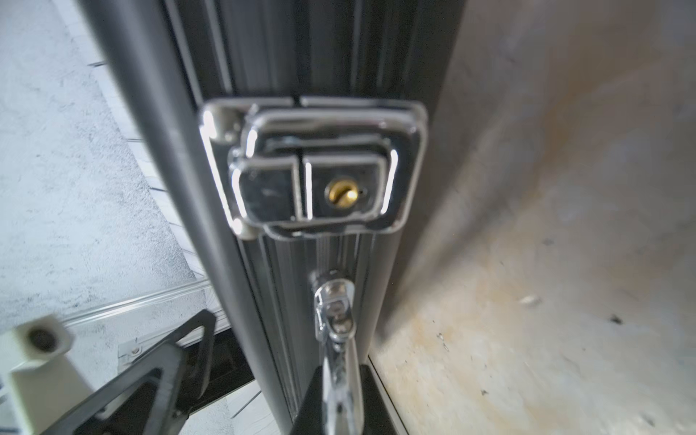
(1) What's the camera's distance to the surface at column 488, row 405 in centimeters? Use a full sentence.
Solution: The surface at column 488, row 405 lies at roughly 14.4 centimetres from the camera.
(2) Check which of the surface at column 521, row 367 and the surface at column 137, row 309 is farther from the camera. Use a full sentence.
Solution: Of the two, the surface at column 521, row 367 and the surface at column 137, row 309, the farther is the surface at column 137, row 309.
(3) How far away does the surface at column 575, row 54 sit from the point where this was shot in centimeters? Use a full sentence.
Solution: The depth of the surface at column 575, row 54 is 8.0 centimetres.
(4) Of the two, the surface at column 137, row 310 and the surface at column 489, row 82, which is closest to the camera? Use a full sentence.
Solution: In the comparison between the surface at column 137, row 310 and the surface at column 489, row 82, the closer to the camera is the surface at column 489, row 82.
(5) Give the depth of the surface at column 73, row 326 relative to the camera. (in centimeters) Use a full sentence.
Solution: Along the camera's viewing axis, the surface at column 73, row 326 is 72.5 centimetres out.
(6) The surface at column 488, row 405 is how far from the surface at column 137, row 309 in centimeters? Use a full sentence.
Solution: The straight-line distance between the surface at column 137, row 309 and the surface at column 488, row 405 is 101.0 centimetres.
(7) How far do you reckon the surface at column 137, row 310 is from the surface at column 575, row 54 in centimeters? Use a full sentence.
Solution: The distance separating the surface at column 137, row 310 and the surface at column 575, row 54 is roughly 107.4 centimetres.
